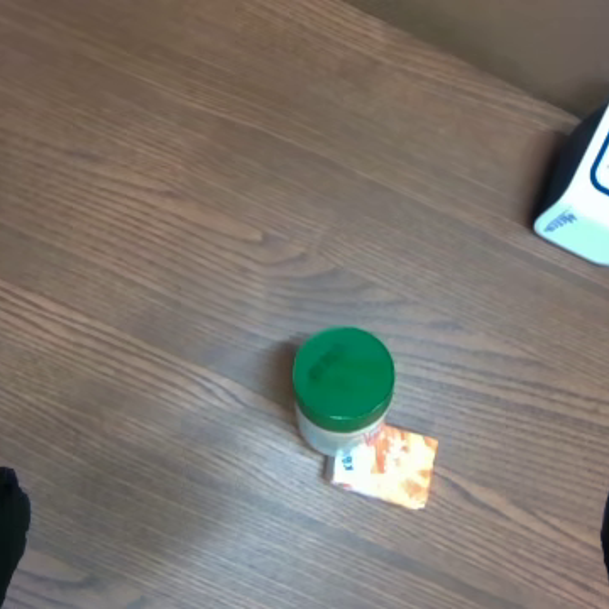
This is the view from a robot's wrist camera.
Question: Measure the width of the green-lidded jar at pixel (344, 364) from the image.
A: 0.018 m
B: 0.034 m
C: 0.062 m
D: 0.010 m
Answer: C

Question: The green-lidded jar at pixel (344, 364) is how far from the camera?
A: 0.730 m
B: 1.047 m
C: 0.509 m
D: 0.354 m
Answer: D

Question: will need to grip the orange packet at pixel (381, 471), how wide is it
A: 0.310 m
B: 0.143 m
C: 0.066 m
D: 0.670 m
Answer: C

